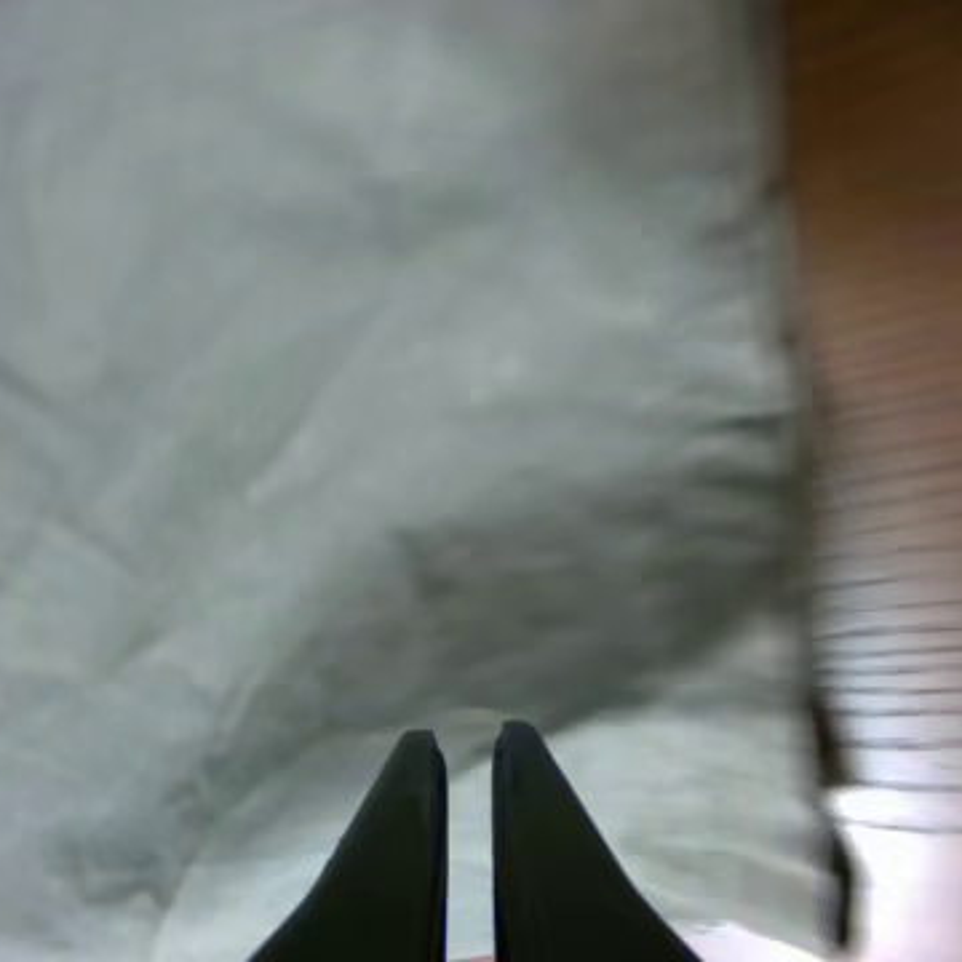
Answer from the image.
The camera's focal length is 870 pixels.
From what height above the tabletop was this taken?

17.1 centimeters

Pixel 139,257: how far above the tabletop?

0.0 centimeters

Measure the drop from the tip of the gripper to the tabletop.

9.6 centimeters

